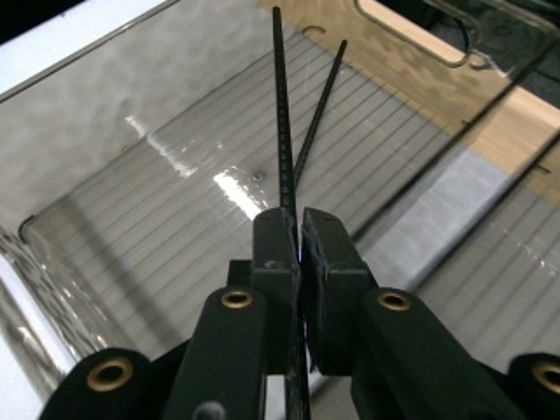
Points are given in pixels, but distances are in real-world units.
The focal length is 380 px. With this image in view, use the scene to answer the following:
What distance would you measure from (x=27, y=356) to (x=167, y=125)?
0.166m

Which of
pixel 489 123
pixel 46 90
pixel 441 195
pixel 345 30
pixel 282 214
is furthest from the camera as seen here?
pixel 345 30

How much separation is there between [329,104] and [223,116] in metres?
0.072

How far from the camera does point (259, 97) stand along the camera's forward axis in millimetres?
260

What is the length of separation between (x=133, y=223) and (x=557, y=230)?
0.788 feet

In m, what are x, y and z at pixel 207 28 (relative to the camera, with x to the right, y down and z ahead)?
(-0.044, -0.109, 0.225)

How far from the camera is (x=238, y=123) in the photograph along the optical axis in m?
0.250

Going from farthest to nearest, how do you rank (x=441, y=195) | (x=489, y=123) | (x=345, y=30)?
(x=345, y=30) > (x=489, y=123) > (x=441, y=195)

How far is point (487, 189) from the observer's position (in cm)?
23.3

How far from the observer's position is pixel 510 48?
0.680 ft

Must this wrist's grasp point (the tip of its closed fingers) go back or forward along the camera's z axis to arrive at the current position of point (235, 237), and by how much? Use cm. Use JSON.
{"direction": "forward", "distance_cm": 10.2}

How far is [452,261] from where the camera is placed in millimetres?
212

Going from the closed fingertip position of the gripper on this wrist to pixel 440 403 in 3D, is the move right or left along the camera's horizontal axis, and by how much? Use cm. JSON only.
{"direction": "right", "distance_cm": 1.9}

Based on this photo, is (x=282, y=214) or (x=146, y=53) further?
(x=146, y=53)

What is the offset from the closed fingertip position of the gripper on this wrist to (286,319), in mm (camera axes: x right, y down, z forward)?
(0, 15, -37)

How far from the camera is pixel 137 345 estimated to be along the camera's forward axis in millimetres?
188

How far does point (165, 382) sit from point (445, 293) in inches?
7.02

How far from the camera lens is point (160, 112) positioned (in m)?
0.238

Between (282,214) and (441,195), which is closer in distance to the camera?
(282,214)

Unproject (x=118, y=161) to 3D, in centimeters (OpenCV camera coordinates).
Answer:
(-10.3, -3.1, 23.5)

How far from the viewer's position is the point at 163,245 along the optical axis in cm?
21.1

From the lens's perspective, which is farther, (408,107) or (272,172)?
(408,107)

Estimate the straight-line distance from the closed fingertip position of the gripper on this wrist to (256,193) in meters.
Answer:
0.117

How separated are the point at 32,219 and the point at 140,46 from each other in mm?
119

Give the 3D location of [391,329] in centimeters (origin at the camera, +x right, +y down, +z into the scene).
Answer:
(1.8, 1.9, 6.3)

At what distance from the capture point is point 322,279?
0.249ft

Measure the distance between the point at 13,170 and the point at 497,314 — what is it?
0.855ft
